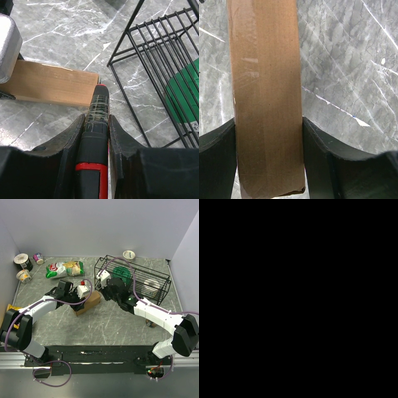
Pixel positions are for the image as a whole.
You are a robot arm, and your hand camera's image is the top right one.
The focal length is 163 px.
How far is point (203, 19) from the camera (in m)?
0.211
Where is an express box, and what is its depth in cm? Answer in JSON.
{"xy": [264, 83], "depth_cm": 12.0}
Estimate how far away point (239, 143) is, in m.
0.118
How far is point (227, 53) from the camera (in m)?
0.214
